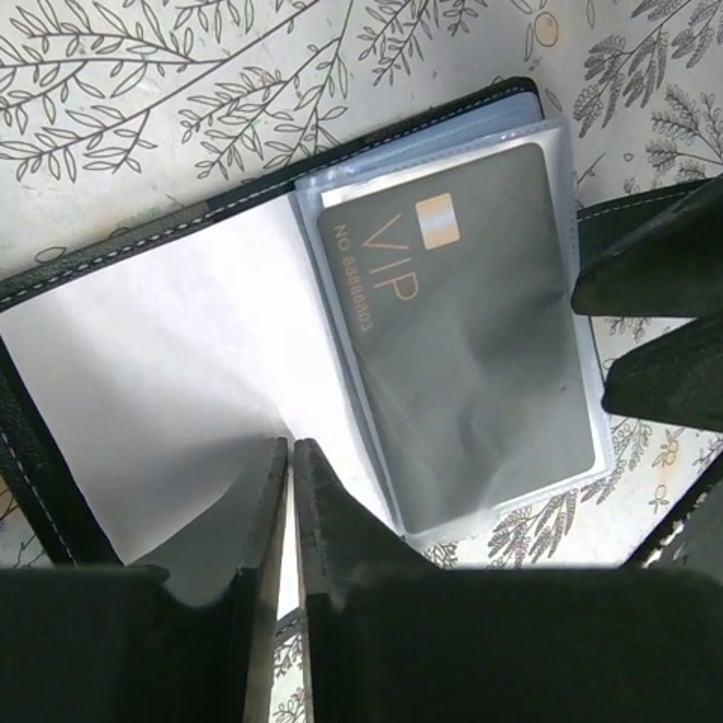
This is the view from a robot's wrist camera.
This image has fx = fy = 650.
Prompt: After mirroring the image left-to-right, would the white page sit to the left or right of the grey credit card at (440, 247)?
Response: right

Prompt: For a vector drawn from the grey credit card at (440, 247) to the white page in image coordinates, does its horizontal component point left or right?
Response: left

